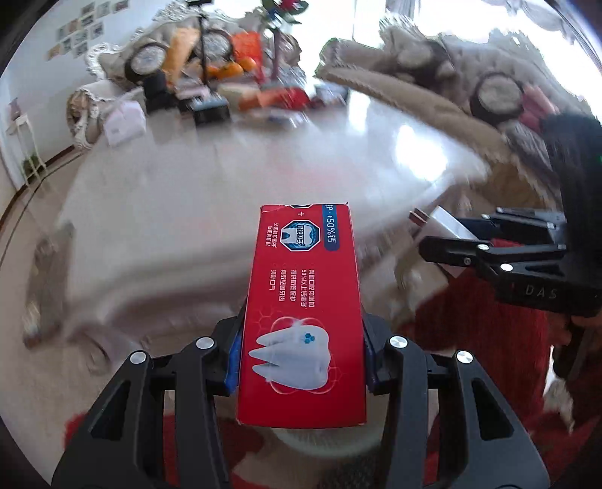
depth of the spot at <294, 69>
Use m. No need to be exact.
0.62
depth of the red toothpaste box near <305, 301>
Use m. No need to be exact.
0.09
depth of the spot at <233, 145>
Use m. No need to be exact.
0.29
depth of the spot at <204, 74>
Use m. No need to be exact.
0.48
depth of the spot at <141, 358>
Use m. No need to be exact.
0.06
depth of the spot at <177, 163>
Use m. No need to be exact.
0.26
